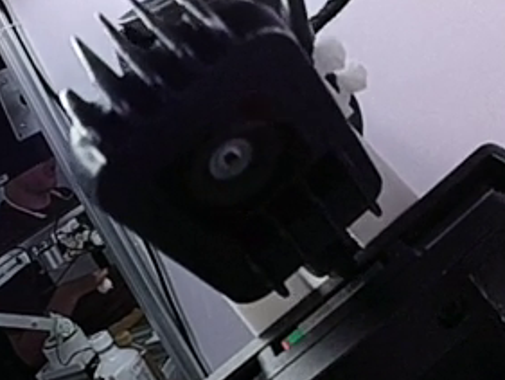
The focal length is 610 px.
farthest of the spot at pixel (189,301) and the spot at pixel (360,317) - The spot at pixel (189,301).
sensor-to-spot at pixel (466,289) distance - 12.5 centimeters.
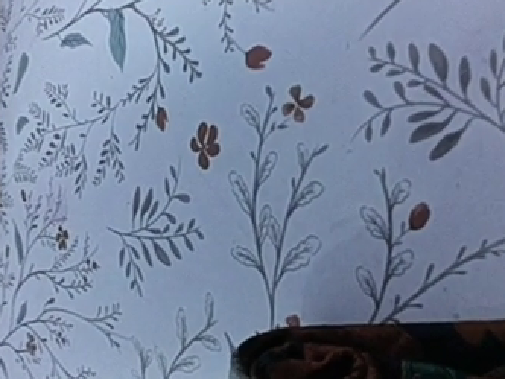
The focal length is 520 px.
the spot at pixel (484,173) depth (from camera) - 12.5 centimeters.
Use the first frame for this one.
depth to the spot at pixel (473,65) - 65.0 centimeters.
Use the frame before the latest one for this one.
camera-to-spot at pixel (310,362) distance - 13.1 centimeters.
